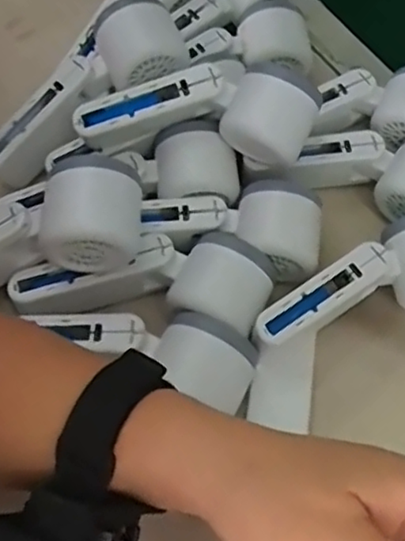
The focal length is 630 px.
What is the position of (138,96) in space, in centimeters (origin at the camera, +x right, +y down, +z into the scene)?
(-4.3, -11.5, 41.1)

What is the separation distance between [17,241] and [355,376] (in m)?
0.234

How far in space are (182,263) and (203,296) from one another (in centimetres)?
3.2

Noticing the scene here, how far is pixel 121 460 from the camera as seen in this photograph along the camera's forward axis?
10.80 inches

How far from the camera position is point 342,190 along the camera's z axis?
0.479 metres

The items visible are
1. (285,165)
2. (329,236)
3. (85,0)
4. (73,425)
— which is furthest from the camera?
(85,0)

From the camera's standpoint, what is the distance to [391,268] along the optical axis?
1.383ft

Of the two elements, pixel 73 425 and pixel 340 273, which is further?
pixel 340 273

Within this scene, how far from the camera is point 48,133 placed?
17.01 inches

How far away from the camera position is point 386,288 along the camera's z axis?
44.2cm

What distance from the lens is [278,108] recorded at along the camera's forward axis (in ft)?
1.344

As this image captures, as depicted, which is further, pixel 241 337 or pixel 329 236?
pixel 329 236

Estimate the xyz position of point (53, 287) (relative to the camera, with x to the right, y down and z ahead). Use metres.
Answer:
(-0.091, 0.009, 0.402)

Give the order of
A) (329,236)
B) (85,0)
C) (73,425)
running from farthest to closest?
(85,0), (329,236), (73,425)

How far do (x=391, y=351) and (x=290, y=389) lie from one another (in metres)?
0.080

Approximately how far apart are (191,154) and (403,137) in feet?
0.536

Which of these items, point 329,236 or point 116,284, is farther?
point 329,236

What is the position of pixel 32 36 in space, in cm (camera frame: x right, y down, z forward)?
(-14.8, -20.2, 52.8)

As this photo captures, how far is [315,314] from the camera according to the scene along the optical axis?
399 mm

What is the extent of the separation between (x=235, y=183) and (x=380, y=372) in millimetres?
162

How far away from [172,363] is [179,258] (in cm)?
6.9

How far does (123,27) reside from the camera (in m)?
0.421

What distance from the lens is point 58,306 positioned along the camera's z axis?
0.409m
